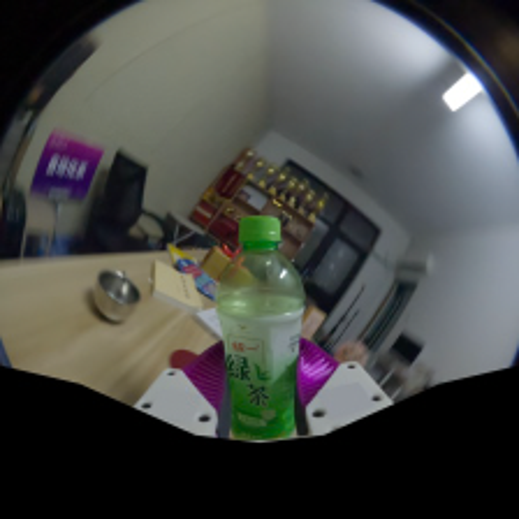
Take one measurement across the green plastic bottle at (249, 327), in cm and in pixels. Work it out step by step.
Real size ≈ 4.1 cm
Opposite edges: (221, 327), (300, 327)
Size in pixels = 300 − 221 = 79 px
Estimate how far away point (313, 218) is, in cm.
325.5
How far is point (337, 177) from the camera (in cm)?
345.4
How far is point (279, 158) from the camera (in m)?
3.467
